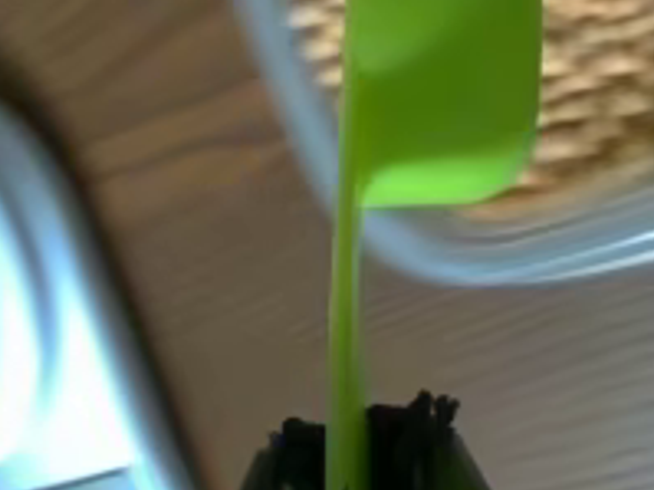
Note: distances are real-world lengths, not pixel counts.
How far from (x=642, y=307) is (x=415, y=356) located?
7.3cm

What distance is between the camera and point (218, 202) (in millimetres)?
351

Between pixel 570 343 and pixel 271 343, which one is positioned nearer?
pixel 570 343

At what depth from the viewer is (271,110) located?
0.330 m

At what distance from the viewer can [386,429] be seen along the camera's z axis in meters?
0.090

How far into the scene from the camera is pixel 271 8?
0.233 metres

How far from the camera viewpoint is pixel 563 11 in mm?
216

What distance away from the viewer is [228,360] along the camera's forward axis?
1.201 ft

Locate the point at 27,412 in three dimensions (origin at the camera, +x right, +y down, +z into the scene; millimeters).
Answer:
(-106, 59, 385)

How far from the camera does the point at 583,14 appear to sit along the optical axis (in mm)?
215

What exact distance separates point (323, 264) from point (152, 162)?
0.242ft

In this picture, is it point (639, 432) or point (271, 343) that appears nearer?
point (639, 432)

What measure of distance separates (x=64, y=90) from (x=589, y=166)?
0.221 m

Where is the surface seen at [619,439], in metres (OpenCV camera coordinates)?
(0.078, 0.051, 0.292)

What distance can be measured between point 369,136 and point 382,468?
0.153 feet

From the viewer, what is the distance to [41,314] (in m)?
0.368

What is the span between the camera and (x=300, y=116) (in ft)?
0.771

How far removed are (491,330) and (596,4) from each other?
11.7 cm

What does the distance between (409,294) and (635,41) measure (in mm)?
124

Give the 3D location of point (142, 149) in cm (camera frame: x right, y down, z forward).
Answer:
(-6.3, -3.3, 36.5)
